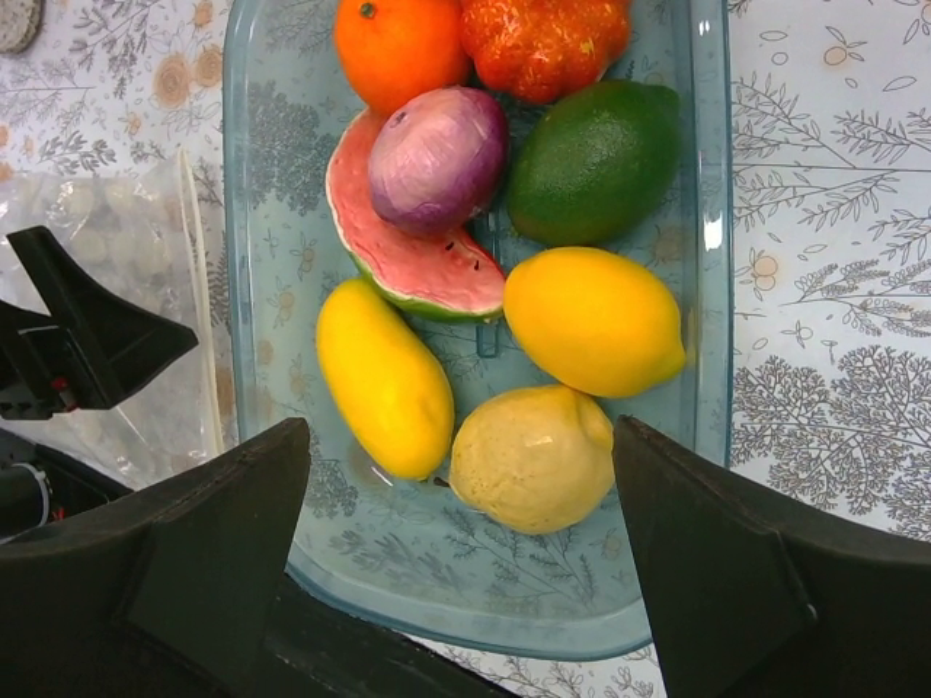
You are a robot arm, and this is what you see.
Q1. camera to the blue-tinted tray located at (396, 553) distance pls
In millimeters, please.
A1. 377 mm

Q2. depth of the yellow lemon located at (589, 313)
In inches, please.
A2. 9.7 in

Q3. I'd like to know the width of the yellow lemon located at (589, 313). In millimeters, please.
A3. 77 mm

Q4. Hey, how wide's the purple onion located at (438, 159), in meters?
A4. 0.064 m

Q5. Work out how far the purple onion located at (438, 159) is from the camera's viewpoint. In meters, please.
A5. 0.252 m

